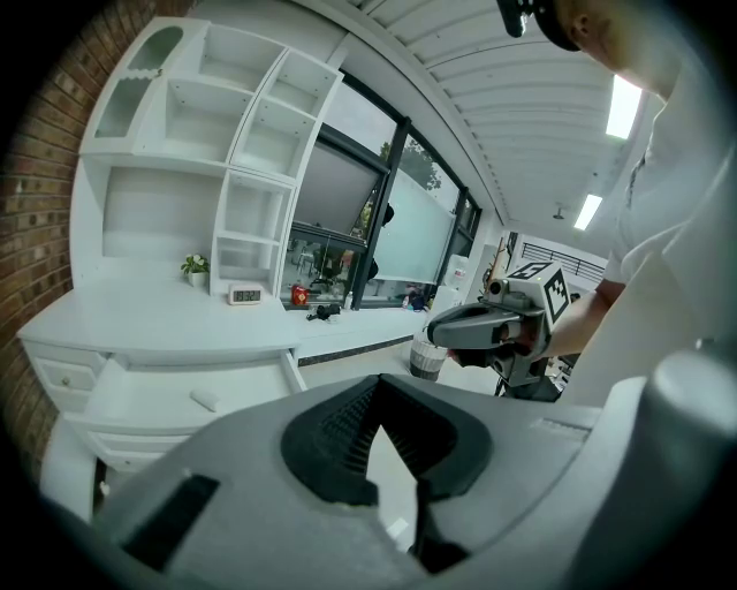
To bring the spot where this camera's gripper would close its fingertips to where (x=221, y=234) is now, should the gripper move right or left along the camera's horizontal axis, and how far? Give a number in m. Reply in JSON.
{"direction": "left", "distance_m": 0.598}

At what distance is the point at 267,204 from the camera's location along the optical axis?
830 mm

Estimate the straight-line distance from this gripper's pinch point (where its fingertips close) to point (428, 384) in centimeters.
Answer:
3.0

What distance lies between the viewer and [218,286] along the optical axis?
0.650 metres

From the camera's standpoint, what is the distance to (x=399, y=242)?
203.7 cm

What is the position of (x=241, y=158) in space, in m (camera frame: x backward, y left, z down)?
(-0.592, 0.633, -0.650)

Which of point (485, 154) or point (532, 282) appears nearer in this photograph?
point (532, 282)

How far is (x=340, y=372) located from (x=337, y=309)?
1.880 ft

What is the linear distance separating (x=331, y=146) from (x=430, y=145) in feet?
4.449

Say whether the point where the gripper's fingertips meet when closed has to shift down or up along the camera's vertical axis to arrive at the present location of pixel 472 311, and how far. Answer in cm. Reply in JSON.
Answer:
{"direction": "up", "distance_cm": 2.7}

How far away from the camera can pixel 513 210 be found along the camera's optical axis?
2964 mm

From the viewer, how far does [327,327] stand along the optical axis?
1437 millimetres

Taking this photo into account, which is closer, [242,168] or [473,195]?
[242,168]

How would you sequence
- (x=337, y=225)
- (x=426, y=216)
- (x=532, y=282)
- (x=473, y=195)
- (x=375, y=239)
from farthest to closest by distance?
(x=473, y=195)
(x=426, y=216)
(x=375, y=239)
(x=337, y=225)
(x=532, y=282)

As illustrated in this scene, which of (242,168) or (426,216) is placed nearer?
(242,168)

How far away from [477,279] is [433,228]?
160.5 cm

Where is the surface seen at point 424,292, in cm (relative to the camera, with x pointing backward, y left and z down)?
(-289.6, -88.8, -1.1)

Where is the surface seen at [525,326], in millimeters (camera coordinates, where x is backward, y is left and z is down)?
(-165, -182, 40)

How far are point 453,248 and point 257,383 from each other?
123.47 inches

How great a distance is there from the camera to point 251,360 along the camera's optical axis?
50.3 centimetres

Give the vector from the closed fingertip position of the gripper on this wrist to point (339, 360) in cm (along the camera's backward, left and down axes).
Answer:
(-148.6, 32.9, 59.7)

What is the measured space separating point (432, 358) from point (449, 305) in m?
0.964

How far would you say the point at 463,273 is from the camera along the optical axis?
220.6 centimetres

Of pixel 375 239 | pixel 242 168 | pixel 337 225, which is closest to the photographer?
pixel 242 168

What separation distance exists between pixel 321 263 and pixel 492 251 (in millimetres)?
3215

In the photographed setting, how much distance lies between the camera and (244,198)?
0.738 meters

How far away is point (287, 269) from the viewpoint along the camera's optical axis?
1407 millimetres
